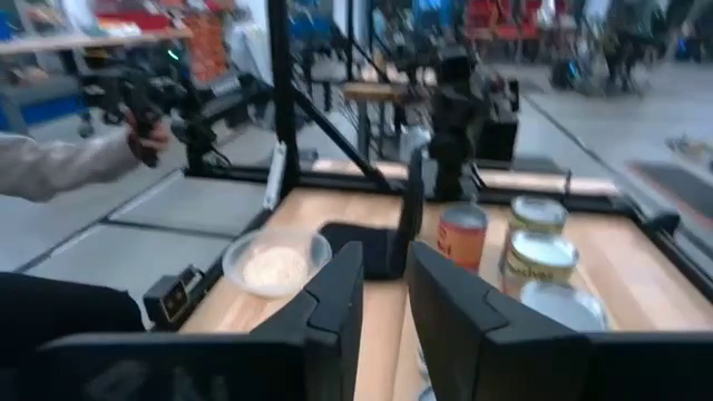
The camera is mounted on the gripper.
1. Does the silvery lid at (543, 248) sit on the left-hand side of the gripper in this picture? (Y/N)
N.
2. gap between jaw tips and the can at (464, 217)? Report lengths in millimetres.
397
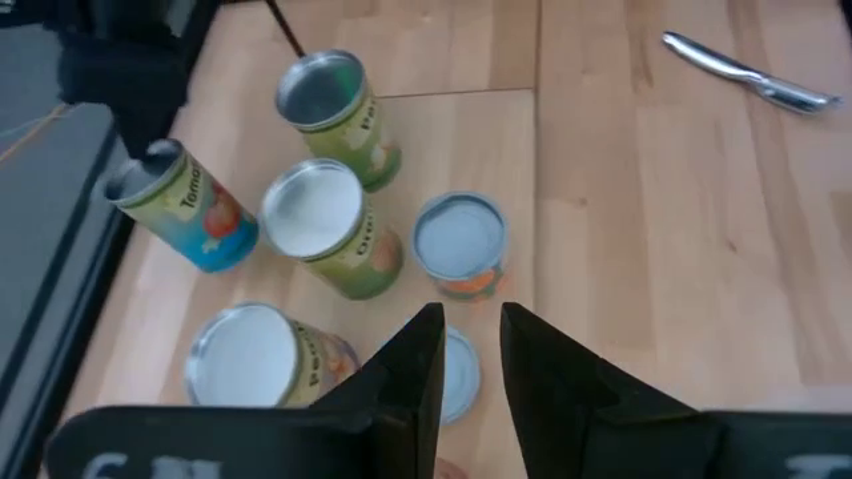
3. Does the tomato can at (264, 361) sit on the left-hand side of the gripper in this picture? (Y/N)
Y.
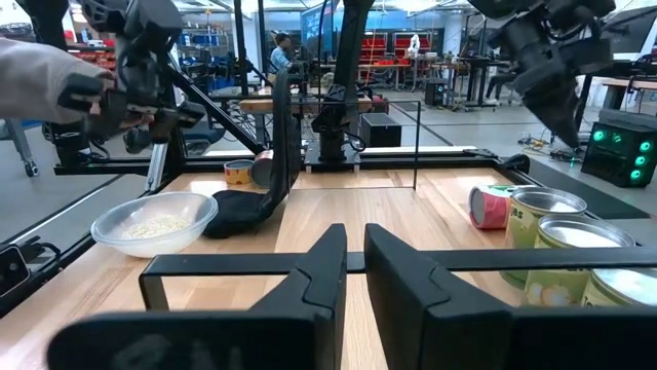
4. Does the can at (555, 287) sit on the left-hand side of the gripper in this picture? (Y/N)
N.
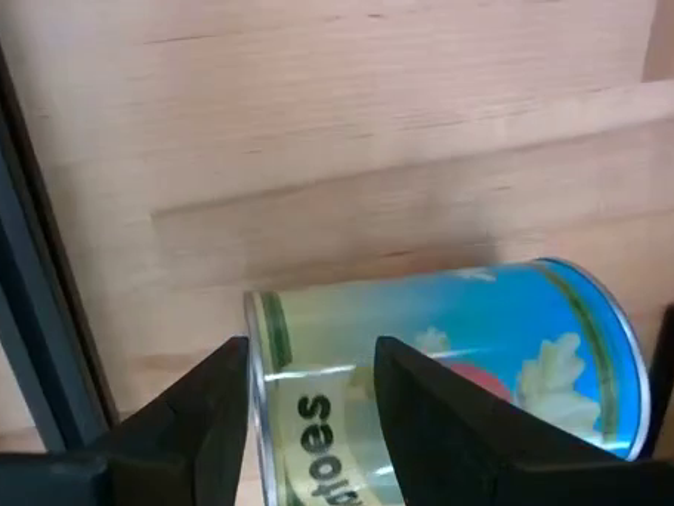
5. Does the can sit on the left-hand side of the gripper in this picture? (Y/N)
N.
